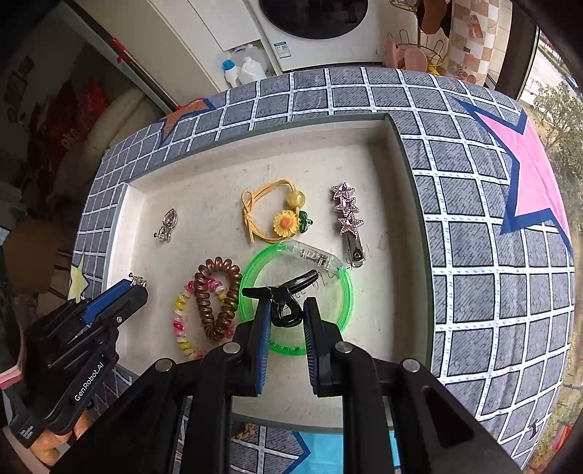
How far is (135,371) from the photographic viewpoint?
0.588 feet

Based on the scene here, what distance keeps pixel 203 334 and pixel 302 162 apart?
0.540ft

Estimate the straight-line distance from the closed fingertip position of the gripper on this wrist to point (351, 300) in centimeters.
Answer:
4.1

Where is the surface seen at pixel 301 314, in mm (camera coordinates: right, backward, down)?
(9, -123, 37)

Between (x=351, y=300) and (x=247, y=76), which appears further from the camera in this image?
(x=247, y=76)

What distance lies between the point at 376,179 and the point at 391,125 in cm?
4.4

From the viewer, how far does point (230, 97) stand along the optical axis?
23.6cm

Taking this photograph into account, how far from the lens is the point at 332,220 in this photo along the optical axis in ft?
0.52

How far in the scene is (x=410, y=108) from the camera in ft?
0.53

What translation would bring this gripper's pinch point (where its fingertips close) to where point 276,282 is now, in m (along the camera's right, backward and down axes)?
(-0.008, -0.029, -0.013)

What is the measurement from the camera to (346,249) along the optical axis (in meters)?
0.15

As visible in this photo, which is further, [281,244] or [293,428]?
[281,244]

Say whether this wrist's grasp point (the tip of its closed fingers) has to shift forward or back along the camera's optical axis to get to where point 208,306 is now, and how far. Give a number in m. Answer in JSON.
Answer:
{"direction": "forward", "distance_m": 0.031}

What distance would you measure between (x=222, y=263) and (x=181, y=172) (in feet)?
0.39

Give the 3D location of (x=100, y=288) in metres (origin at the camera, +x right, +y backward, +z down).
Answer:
(-0.268, -0.239, 0.057)

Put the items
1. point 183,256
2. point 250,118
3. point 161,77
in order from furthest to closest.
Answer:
1. point 161,77
2. point 250,118
3. point 183,256

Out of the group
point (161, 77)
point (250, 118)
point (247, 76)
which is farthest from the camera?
point (247, 76)

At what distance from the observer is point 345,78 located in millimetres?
191

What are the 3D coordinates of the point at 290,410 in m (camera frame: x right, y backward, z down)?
(0.004, -0.132, 0.117)

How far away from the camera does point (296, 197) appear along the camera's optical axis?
15.8 cm

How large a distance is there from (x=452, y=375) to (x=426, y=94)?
0.26 metres

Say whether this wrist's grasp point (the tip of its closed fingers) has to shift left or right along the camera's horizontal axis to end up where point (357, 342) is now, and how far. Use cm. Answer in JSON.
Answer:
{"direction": "right", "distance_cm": 4.6}

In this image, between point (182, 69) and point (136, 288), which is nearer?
point (136, 288)

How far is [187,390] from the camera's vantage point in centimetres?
5.9

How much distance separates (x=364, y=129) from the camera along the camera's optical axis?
14.9cm

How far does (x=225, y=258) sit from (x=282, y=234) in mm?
53

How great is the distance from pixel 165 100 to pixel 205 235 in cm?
116.7
